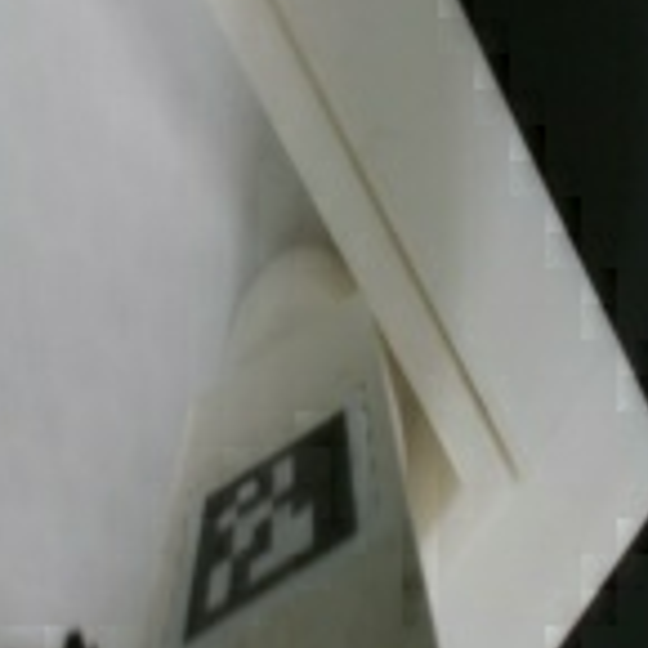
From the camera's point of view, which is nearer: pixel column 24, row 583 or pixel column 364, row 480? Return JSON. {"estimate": "pixel column 364, row 480"}
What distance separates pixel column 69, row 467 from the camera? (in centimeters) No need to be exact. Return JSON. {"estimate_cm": 15}
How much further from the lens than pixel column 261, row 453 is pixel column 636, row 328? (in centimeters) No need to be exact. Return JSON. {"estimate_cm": 5}
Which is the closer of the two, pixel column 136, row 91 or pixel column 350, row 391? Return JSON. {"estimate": "pixel column 350, row 391"}
